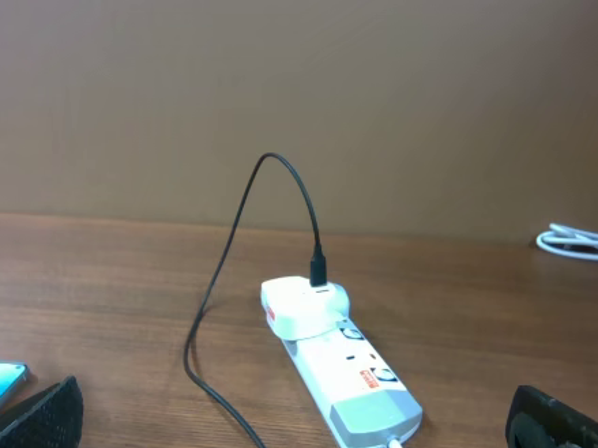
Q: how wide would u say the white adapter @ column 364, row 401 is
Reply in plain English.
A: It measures about 6.4 centimeters.
